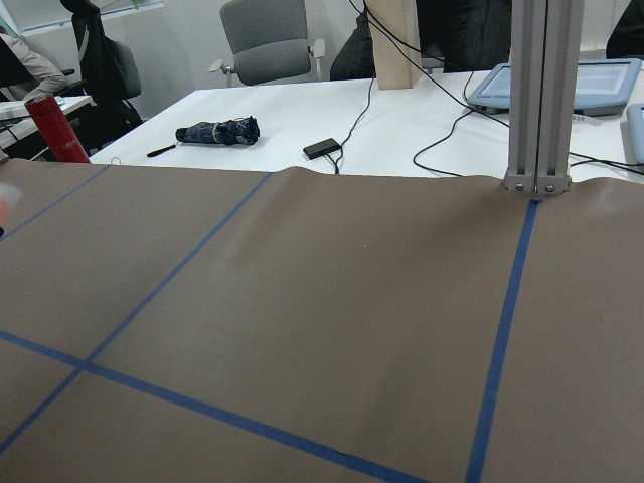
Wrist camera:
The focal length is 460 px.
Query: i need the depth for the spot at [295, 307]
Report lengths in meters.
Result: 0.496 meters
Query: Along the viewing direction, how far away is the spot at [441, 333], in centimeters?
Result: 42.5 centimeters
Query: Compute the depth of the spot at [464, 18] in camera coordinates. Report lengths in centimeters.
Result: 127.7 centimeters
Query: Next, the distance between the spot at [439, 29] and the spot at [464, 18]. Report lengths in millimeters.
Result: 81 millimeters
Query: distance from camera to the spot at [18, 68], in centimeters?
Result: 167.9 centimeters
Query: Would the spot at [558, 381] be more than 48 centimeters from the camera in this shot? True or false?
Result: False
